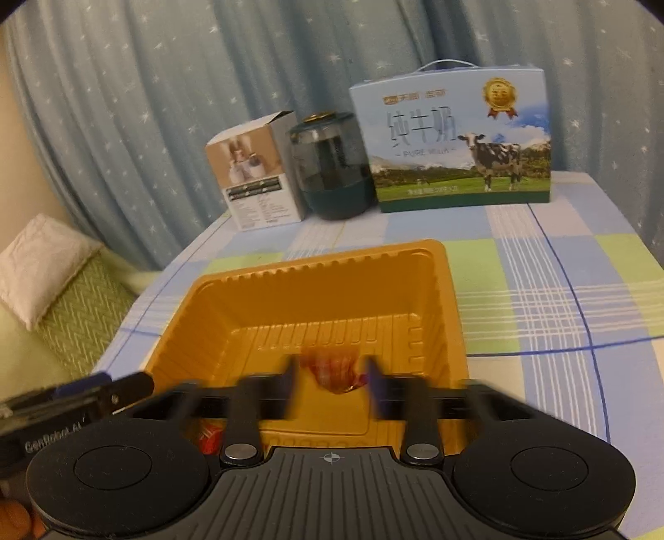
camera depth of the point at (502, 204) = 39.8 cm
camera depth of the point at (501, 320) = 25.7 cm
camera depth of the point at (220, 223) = 63.9 cm
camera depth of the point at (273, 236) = 51.2 cm
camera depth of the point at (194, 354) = 29.6 cm
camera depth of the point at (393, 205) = 45.6 cm
